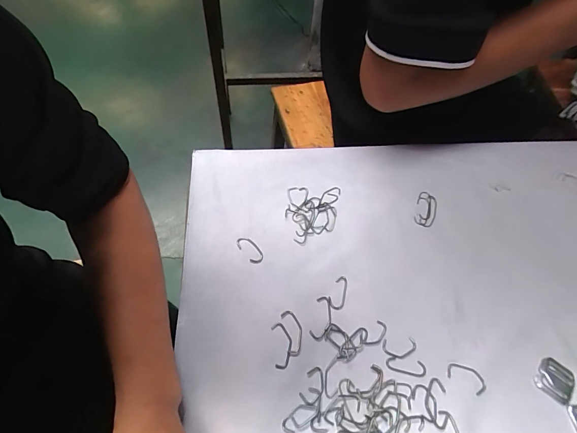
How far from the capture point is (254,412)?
10.89 inches

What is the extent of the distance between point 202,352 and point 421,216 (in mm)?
286

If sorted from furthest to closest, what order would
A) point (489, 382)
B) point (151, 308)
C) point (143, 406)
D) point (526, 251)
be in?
1. point (526, 251)
2. point (489, 382)
3. point (151, 308)
4. point (143, 406)

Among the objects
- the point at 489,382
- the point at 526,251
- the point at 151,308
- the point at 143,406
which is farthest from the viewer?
the point at 526,251

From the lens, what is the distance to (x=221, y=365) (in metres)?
0.29

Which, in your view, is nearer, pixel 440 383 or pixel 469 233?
pixel 440 383

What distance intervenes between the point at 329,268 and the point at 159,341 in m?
0.18

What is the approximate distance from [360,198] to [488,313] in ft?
0.59

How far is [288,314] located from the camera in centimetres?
31.8

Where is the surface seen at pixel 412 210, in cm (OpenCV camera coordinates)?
(15.0, -0.8, 39.6)

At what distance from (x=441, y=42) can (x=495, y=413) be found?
0.34 meters

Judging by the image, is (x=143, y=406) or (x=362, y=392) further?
(x=362, y=392)

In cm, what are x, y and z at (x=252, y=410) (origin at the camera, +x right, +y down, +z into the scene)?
(-3.1, 16.5, 27.7)

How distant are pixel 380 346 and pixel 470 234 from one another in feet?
0.58

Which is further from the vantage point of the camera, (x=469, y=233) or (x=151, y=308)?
(x=469, y=233)

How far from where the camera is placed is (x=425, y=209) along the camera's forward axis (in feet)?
1.31

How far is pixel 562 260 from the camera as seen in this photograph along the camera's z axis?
14.67 inches

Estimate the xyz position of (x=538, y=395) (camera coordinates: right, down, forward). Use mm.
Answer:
(230, 165, 300)

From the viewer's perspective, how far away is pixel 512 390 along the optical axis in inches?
11.83

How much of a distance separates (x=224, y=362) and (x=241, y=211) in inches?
6.48

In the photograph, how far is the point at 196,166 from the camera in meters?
0.42

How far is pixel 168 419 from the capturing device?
0.24 metres

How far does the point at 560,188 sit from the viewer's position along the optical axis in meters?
0.43
